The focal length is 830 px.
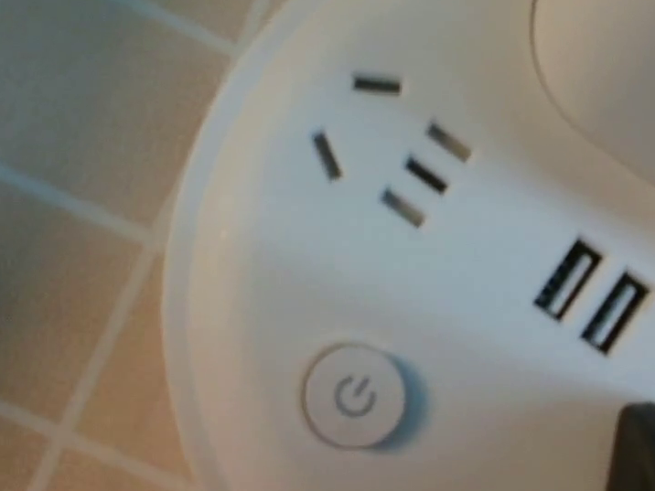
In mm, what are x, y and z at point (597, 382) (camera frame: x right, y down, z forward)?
(41, 21, 125)

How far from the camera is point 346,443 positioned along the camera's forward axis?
0.400 feet

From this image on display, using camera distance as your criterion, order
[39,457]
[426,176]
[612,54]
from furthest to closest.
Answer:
[39,457]
[426,176]
[612,54]

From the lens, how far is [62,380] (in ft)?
0.505

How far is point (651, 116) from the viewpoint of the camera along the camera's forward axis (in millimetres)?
112

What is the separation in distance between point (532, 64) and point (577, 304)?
39 mm

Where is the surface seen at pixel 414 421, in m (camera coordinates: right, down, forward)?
(0.013, 0.026, 0.124)

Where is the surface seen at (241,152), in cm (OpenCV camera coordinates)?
(-1.4, -1.5, 13.0)

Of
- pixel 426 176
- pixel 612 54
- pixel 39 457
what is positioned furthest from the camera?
pixel 39 457

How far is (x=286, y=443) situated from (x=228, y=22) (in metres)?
0.083

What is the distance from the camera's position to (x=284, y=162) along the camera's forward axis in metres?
0.129

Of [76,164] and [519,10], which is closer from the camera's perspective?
[519,10]

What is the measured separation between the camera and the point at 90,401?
0.503ft

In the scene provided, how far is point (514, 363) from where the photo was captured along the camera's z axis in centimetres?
12.5

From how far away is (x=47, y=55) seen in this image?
0.528 ft

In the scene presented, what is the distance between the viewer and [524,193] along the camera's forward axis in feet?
0.421

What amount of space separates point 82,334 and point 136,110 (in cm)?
4.4

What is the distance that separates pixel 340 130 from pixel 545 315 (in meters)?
0.043

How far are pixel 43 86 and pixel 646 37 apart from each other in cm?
11.1

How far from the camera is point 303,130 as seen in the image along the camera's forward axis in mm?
130

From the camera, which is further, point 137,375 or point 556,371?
point 137,375

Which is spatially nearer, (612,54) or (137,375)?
(612,54)

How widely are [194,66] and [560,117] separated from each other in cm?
7.1
